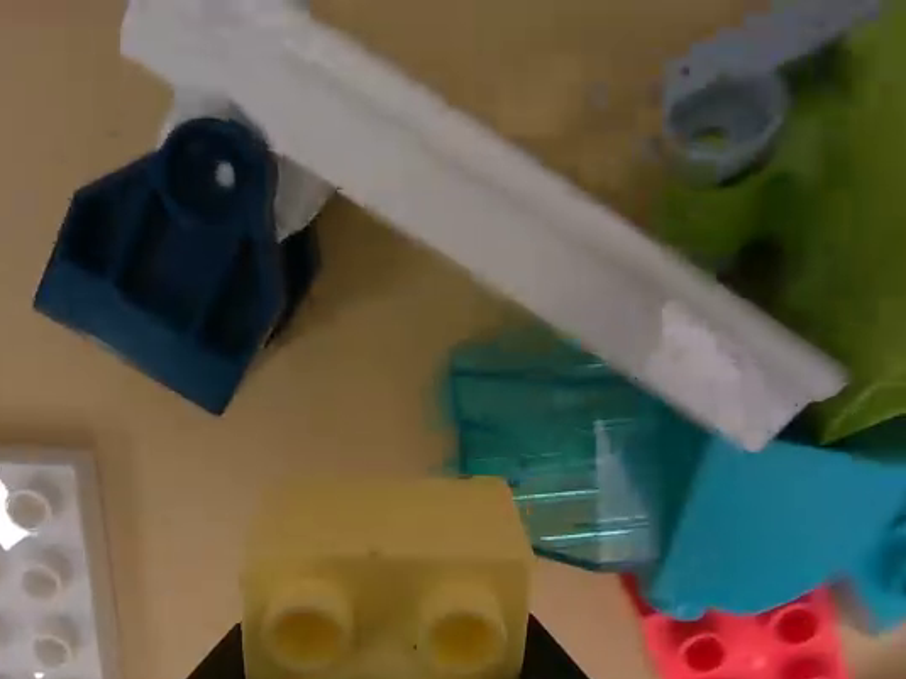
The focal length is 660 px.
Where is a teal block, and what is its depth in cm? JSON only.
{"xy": [552, 447], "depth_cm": 10.7}
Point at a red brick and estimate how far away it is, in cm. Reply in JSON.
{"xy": [744, 669], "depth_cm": 12.1}
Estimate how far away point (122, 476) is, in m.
0.14
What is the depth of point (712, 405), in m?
0.09
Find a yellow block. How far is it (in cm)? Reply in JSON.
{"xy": [385, 586], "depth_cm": 7.5}
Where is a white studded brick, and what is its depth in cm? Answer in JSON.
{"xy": [26, 618], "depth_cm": 13.8}
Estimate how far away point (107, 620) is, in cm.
14.5
